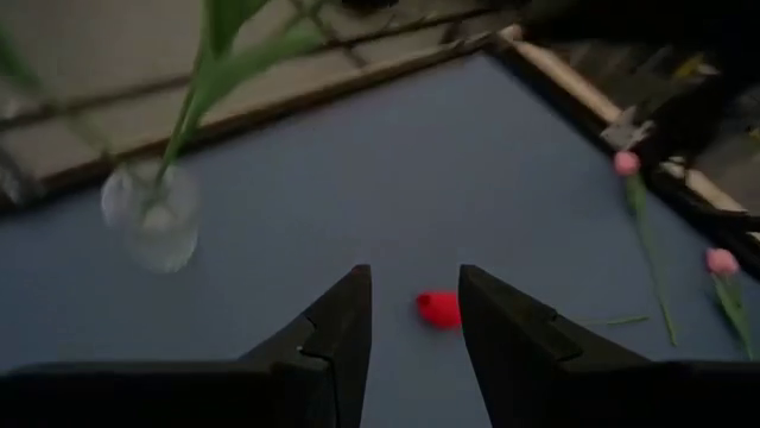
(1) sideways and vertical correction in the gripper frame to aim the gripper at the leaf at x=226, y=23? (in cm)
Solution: It's 9.0 cm left and 8.2 cm up.
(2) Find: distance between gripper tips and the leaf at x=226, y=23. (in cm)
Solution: Around 17.0 cm, I'd say.
